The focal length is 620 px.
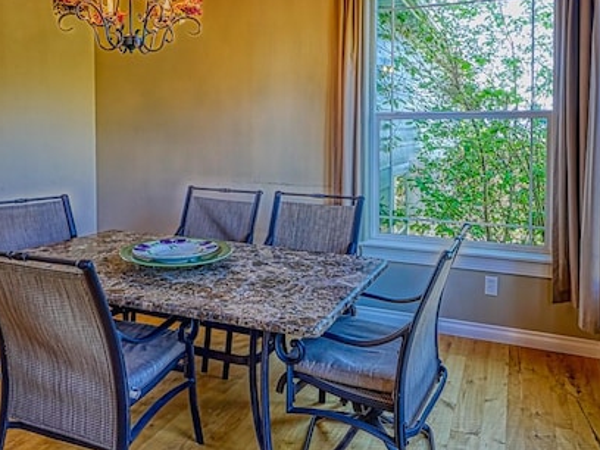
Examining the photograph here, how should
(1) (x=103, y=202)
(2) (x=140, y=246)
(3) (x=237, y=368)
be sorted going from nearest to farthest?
(2) (x=140, y=246) → (3) (x=237, y=368) → (1) (x=103, y=202)

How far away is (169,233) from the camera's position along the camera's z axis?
15.6ft

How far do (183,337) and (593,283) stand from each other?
2.16 meters

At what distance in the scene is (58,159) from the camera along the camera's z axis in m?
4.65

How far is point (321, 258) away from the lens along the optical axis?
2.80m

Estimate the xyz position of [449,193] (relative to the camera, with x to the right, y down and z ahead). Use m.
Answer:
(0.95, -0.20, 3.97)

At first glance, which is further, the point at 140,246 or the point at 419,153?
the point at 419,153

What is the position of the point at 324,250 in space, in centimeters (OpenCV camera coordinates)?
(12, 13, 321)

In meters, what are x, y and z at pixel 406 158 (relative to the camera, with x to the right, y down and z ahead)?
(0.69, -0.43, 4.08)

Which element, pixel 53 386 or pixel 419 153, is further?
pixel 419 153

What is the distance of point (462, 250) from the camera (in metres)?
3.96

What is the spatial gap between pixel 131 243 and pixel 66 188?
192cm

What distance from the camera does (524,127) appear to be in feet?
12.4

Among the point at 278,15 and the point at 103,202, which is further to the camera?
the point at 103,202

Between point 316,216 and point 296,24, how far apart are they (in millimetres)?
1586

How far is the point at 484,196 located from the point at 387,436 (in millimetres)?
2197

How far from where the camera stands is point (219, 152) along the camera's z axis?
14.9 feet

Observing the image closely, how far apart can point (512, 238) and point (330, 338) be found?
210 centimetres

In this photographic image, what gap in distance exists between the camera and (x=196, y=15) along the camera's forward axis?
2705mm

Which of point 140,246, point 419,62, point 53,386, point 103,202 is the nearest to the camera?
point 53,386

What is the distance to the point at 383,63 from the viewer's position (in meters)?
4.07

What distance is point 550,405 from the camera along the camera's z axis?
9.69ft

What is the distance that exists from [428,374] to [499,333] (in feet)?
5.95
